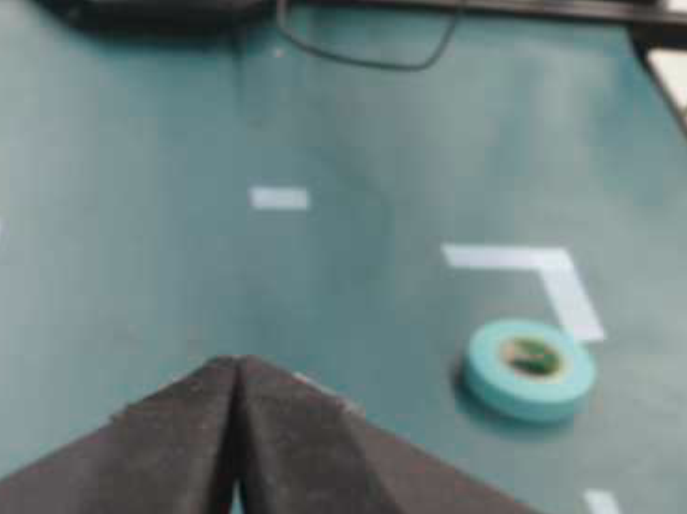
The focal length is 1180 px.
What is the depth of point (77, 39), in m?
0.70
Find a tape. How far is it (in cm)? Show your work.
Location: (528, 372)
Edge pixels: (467, 350), (588, 391)
Span in pixels = sqrt((588 - 467)^2 + (391 - 350)^2) = 128 px
True span: about 5.1 cm
Depth = focal length * true span / span in pixels = 1180 * 5.1 / 128 = 47.0 cm
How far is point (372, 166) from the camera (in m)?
0.62
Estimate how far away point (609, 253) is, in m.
0.57
